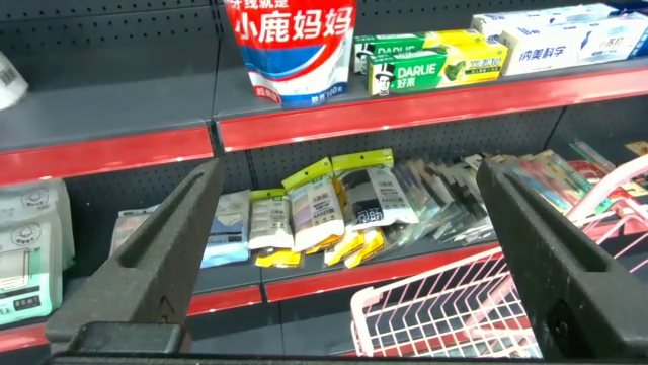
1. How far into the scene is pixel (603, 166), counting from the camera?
40 in.
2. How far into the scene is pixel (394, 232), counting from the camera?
30 in.
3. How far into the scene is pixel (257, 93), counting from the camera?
18 in.
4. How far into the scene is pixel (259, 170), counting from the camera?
35 in.
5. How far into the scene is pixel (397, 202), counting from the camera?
30 in.
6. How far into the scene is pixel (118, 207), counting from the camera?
35 in.
